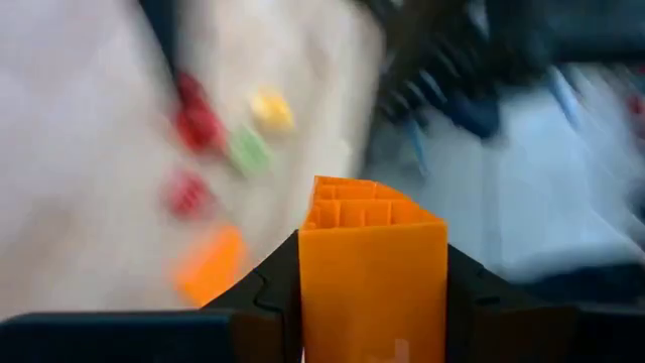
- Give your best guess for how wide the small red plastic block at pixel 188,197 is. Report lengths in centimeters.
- 4.1 centimeters.
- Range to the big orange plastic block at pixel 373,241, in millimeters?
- 72 millimeters.
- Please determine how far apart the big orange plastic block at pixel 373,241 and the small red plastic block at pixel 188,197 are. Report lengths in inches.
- 10.2 inches.
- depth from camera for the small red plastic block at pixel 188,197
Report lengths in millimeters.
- 295 millimeters.
